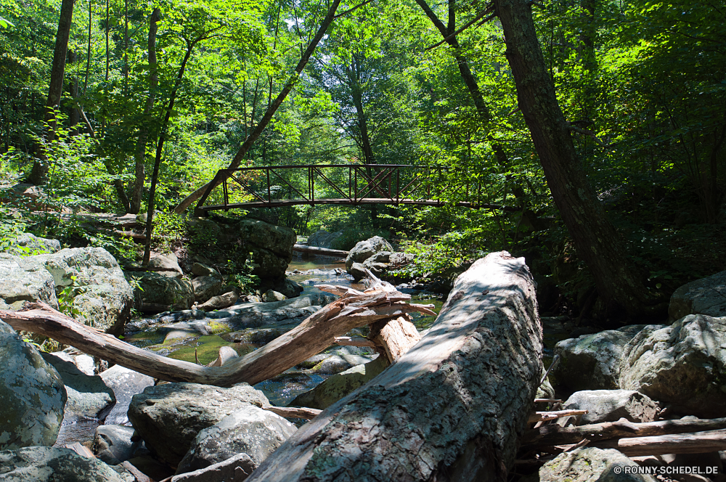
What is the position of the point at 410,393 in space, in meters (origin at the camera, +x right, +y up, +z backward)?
(0.17, -0.55, -1.45)

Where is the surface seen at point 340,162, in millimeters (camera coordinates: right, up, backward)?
(-1239, 4407, -22562)

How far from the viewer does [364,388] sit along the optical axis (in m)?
1.54

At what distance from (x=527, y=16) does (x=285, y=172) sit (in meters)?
17.0

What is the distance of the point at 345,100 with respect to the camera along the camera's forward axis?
19234 mm

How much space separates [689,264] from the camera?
4.33 meters

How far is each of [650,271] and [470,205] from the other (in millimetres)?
3318

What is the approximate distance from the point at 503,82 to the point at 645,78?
2566mm

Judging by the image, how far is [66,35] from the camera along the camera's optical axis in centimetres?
788

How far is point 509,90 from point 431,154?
66.2 inches

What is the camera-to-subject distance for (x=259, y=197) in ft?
34.5

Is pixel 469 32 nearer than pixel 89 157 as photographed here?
No

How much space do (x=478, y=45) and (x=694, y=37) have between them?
150 inches

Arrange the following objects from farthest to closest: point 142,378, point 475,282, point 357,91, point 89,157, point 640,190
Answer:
point 357,91 > point 89,157 > point 640,190 > point 142,378 > point 475,282

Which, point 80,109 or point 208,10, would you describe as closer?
point 208,10

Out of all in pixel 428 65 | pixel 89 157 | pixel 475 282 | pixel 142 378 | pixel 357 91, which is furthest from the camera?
pixel 357 91

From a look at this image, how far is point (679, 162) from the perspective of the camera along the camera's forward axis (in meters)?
4.83

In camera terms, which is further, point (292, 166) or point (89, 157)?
point (292, 166)

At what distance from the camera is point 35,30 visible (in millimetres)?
14945

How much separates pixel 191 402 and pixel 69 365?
1.55 m

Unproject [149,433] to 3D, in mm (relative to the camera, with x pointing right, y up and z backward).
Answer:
(-1442, -1300, -2721)

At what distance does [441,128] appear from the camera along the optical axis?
682cm

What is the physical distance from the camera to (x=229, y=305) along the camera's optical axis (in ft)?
27.8
